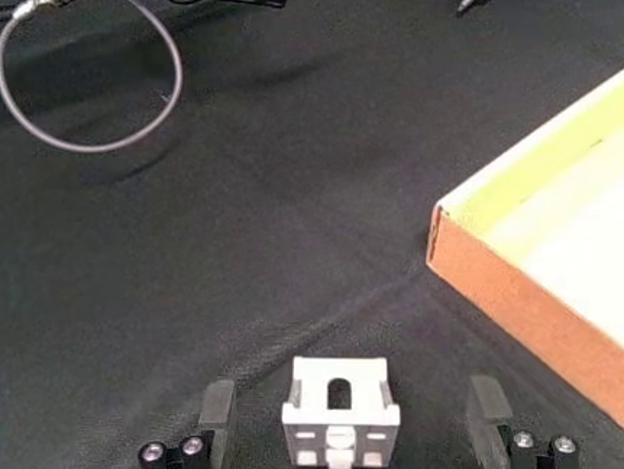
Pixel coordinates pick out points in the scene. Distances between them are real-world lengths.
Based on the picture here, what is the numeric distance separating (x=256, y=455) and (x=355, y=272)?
0.087 meters

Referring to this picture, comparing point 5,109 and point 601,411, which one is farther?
point 5,109

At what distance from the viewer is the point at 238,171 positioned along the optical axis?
0.296 m

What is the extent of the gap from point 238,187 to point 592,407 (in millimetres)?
182

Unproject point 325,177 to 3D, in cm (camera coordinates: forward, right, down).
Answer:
(29.1, 0.7, -3.0)

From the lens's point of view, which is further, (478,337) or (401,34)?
(401,34)

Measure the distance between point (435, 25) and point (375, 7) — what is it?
45 millimetres

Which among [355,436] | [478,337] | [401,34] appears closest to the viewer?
[355,436]

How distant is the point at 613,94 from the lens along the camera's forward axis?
276 millimetres

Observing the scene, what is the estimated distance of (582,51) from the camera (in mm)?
360

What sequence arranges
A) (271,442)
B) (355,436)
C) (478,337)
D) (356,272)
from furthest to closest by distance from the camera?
1. (356,272)
2. (478,337)
3. (271,442)
4. (355,436)

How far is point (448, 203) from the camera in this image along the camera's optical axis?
0.739ft

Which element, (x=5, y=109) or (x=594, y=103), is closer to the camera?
(x=594, y=103)

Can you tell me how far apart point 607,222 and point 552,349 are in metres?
0.085

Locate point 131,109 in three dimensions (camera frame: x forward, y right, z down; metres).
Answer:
(0.328, -0.106, -0.073)

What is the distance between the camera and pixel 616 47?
0.362 metres

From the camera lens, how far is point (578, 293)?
0.796 ft

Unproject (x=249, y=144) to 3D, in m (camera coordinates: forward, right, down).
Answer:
(0.308, -0.034, -0.049)

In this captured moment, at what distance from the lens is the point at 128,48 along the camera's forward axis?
0.367 m

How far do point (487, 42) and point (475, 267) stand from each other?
0.674 ft

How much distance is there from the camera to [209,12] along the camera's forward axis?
0.396 m

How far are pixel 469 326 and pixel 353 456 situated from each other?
0.249 ft

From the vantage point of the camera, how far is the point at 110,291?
0.822 ft
